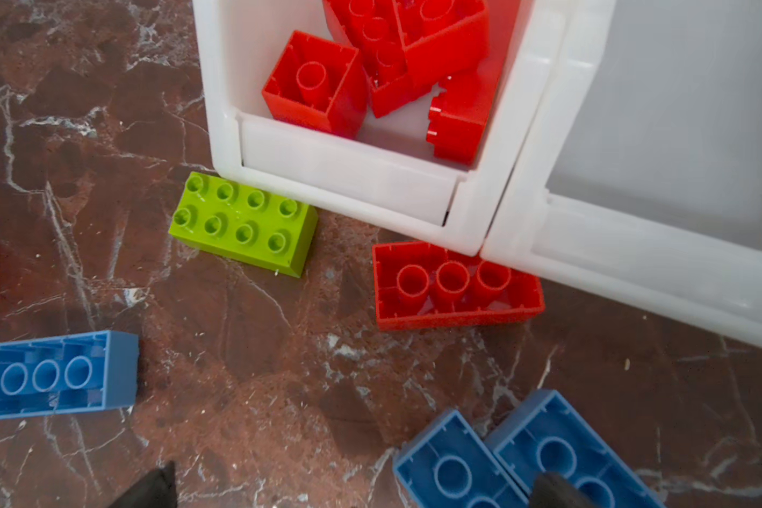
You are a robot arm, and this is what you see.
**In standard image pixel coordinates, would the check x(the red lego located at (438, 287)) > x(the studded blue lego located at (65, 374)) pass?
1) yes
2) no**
1

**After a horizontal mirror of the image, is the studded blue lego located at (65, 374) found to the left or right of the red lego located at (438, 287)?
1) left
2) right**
2

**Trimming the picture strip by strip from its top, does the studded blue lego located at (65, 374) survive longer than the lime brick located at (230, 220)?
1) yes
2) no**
1

